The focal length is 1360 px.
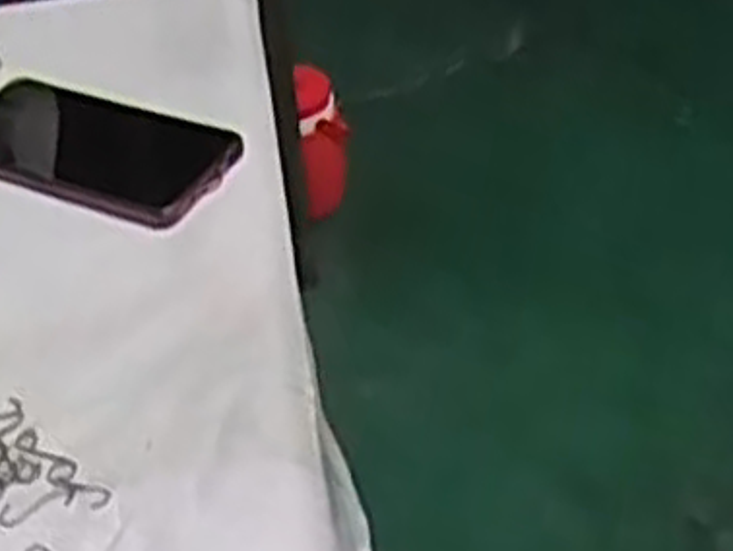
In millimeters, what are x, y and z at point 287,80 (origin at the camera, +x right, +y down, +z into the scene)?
(-100, -247, 1714)

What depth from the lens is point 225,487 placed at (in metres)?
0.57

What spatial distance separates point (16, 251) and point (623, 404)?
3.277 ft

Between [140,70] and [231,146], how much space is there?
97 millimetres

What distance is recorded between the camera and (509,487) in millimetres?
1633

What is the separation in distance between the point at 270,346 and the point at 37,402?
10.9cm

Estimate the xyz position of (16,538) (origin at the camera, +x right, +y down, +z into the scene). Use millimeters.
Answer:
(-144, 108, 557)

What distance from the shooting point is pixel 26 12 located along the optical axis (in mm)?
837

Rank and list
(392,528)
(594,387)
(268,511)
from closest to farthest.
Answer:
(268,511) < (594,387) < (392,528)

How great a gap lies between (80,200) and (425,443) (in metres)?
0.99

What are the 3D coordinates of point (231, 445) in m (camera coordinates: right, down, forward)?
(-0.058, 0.073, 0.582)

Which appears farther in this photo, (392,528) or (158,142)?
(392,528)

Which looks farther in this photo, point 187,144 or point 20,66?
point 20,66

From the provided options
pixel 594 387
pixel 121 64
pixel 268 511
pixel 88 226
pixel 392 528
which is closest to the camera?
pixel 268 511

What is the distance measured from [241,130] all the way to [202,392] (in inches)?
7.63

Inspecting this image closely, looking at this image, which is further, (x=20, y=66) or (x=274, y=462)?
(x=20, y=66)

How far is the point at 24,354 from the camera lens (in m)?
0.64

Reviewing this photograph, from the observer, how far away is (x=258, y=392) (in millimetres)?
607

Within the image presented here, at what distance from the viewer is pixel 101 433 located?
59.4cm

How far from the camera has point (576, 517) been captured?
1.64m

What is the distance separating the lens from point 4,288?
67.5 cm

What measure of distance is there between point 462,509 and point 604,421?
217 mm

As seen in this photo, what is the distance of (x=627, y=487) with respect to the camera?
5.368 feet
